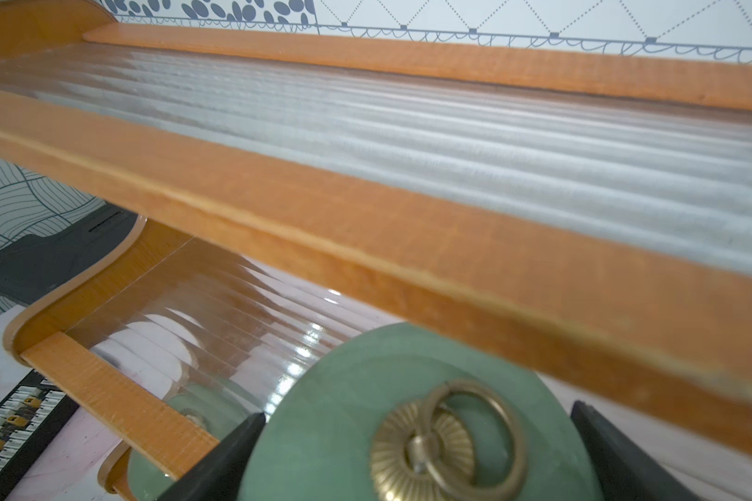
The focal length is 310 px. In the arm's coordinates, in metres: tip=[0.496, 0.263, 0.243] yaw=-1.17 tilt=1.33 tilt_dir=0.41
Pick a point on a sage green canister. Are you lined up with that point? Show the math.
Sage green canister: at (306, 488)
Spot straight below the gripper: (419, 427)
Gap right in the image ≈ -0.021 m
Gap up in the image ≈ -0.022 m
Image right, in the arm's axes = (cos(yaw), sin(yaw)) = (cos(-1.17), sin(-1.17)) = (0.390, -0.921)
Image up, in the arm's axes = (-sin(yaw), cos(yaw)) = (0.921, 0.390)
Move = gap right * image right + gap up * image up = -0.021 * (0.390, -0.921) + (-0.022) * (0.921, 0.390) = (-0.028, 0.011) m
Goal = tip + move = (0.496, 0.263) + (-0.028, 0.011) = (0.468, 0.274) m
Length of the move = sqrt((-0.028)^2 + 0.011^2) = 0.030 m
Lined up (within 0.02 m)? 0.030 >= 0.02, so no
